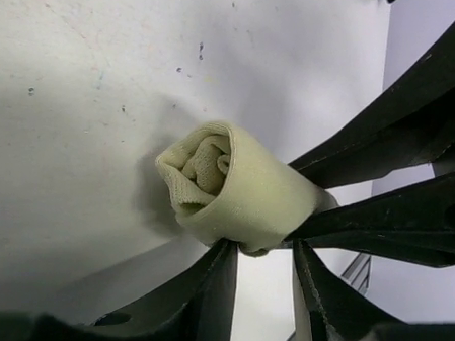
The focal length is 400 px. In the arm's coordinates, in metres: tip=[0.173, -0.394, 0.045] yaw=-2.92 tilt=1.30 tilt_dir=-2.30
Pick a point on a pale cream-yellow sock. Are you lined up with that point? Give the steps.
Pale cream-yellow sock: at (240, 190)
Going straight down, the gripper lands at: (189, 233)
Gap right in the picture ≈ -0.028 m, ignoring height (the point only appears right of the landing spot because of the viewpoint)
Gap up in the picture ≈ 0.029 m
Picture right, in the arm's axes = (cos(yaw), sin(yaw)) = (cos(-2.92), sin(-2.92)) = (-0.976, -0.220)
Picture up, in the arm's axes = (-sin(yaw), cos(yaw)) = (0.220, -0.976)
Move = gap right * picture right + gap up * picture up = -0.028 * (-0.976, -0.220) + 0.029 * (0.220, -0.976) = (0.034, -0.022) m
Goal = tip + move = (0.173, -0.394) + (0.034, -0.022) = (0.207, -0.416) m
Distance to move = sqrt(0.034^2 + (-0.022)^2) = 0.040 m
Lined up (within 0.02 m)? 0.040 >= 0.02, so no
